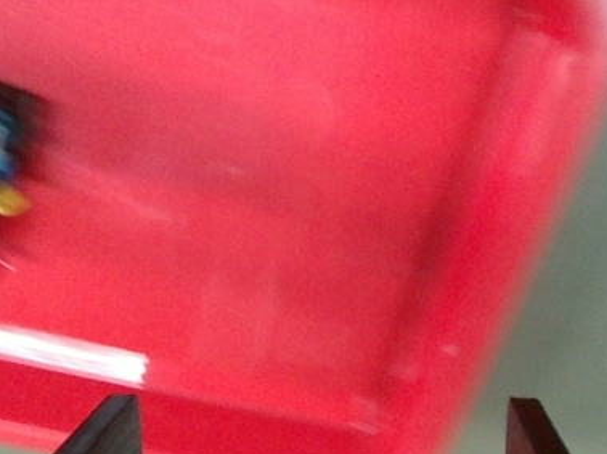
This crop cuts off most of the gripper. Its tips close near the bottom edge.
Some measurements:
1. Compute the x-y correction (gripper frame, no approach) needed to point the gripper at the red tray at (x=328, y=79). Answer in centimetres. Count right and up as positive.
-0.2, 10.0
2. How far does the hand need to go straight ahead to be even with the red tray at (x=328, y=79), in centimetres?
6.9
